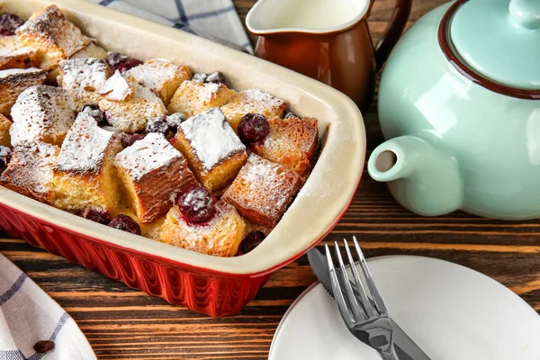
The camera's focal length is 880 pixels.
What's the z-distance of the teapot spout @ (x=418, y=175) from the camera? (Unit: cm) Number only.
42
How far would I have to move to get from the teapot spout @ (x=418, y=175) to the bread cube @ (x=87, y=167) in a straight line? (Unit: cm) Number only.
15
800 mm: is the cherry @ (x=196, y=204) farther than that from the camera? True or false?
false
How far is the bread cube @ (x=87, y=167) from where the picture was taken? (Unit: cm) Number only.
40
